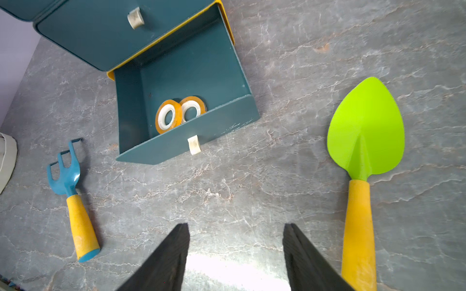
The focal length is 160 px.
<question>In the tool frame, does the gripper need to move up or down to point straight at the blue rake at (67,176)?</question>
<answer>Down.</answer>
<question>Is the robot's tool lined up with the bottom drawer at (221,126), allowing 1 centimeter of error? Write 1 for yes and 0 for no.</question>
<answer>0</answer>
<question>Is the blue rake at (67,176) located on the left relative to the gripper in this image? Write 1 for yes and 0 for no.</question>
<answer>1</answer>
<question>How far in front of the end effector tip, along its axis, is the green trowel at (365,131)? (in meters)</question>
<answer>0.109 meters.</answer>
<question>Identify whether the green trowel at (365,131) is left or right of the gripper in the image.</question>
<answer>Right.</answer>
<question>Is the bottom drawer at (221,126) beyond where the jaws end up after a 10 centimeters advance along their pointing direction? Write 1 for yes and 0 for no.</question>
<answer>1</answer>
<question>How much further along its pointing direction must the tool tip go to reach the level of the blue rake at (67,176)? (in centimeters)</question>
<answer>16.5 centimeters.</answer>
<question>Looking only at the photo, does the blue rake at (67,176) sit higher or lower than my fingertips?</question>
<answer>Higher.</answer>
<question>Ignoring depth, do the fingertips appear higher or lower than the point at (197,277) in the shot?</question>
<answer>Higher.</answer>
